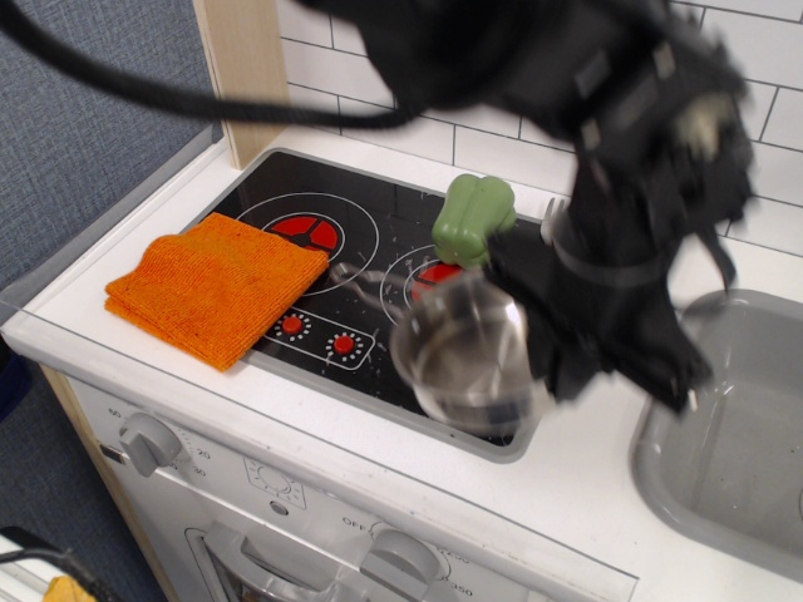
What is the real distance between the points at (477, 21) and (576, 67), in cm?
4.2
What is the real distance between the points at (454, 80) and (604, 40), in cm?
4.0
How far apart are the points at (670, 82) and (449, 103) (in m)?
0.06
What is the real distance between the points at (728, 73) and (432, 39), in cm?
8.5
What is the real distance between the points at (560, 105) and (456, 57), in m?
0.05
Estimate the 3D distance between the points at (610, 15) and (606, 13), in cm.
0.1
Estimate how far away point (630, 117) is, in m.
0.18
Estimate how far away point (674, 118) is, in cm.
18.5
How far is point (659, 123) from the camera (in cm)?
18.4
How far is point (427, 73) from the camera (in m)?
0.14
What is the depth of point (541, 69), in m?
0.16
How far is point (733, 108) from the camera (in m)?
0.19
